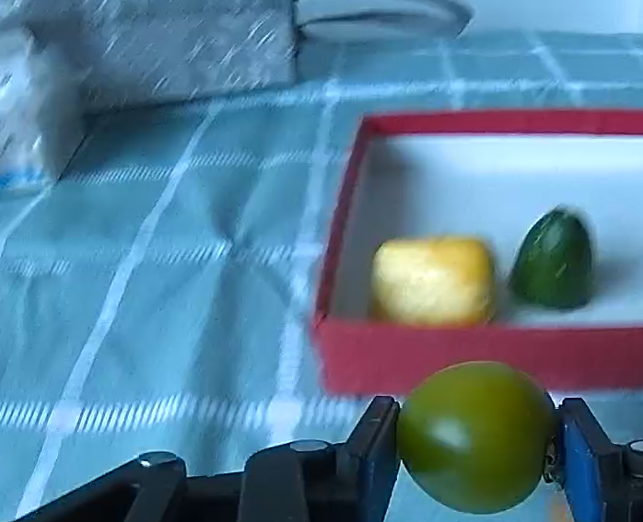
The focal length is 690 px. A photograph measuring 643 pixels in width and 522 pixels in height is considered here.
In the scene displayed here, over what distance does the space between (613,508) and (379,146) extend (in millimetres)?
304

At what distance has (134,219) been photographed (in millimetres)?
371

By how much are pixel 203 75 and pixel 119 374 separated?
30.2cm

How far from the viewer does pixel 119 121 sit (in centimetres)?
50.6

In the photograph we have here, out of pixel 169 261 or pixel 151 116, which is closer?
pixel 169 261

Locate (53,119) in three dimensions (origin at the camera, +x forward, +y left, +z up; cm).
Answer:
(42.6, 18.0, 9.0)

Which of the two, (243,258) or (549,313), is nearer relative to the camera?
(549,313)

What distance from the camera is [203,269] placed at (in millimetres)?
318

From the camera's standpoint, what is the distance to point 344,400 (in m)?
0.239

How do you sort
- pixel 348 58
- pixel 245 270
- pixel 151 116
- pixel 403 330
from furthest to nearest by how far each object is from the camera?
pixel 348 58
pixel 151 116
pixel 245 270
pixel 403 330

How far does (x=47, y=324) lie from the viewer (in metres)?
0.298

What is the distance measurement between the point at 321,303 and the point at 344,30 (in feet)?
1.560

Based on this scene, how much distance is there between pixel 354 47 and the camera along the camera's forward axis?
0.604 metres

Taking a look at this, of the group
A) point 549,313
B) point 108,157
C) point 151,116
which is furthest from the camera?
point 151,116

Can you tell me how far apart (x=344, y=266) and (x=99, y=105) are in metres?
0.311

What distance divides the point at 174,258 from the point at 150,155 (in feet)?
0.475

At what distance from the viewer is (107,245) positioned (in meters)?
0.349

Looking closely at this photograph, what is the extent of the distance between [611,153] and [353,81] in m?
0.227

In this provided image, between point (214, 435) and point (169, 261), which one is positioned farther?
point (169, 261)

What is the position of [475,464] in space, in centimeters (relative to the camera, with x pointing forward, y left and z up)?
(12.2, -2.8, -3.8)

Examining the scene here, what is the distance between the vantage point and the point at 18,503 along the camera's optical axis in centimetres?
21.2

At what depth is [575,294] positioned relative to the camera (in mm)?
252

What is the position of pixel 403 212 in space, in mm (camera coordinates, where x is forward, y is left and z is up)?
(342, -41, 24)
